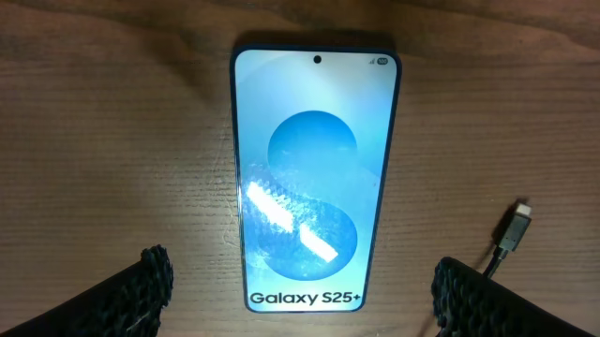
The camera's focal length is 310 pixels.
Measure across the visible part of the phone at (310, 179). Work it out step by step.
Physical size ≈ 7.5 cm
Opposite edges: (236, 179), (383, 179)
Size in the image = 383 - 236 = 147 px
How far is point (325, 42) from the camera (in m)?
0.137
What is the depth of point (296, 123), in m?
0.141
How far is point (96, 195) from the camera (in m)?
0.159
